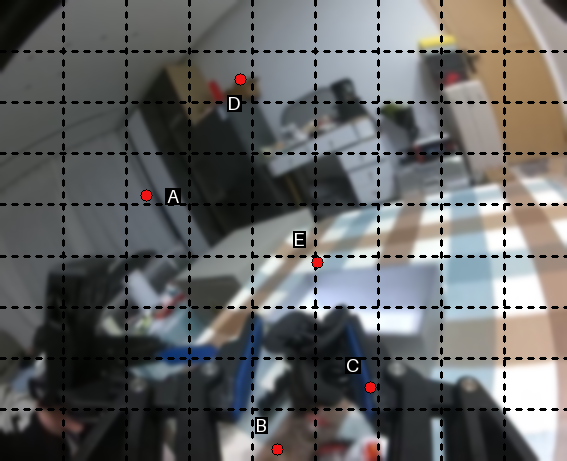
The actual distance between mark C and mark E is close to 44 centimeters.
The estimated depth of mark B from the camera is 16 centimeters.
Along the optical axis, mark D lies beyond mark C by 204 centimeters.
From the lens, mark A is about 317 centimeters away.
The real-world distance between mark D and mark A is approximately 209 centimeters.
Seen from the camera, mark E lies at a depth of 50 centimeters.
